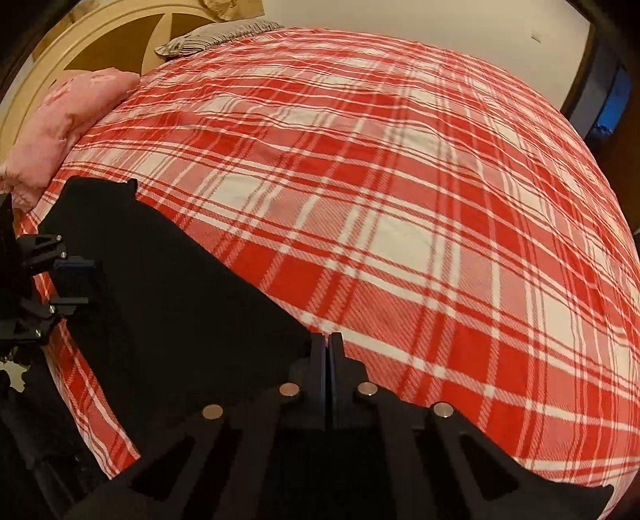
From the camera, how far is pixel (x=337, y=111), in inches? Maybe 10.2 in.
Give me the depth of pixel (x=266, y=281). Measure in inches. Roughly 6.0 in from the viewpoint.
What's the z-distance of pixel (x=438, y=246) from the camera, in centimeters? Somewhere near 16.7 cm.
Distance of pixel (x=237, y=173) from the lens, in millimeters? The depth is 201 mm.
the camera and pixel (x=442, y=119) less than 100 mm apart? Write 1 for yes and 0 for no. 0
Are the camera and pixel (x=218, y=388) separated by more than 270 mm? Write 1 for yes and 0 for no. 0
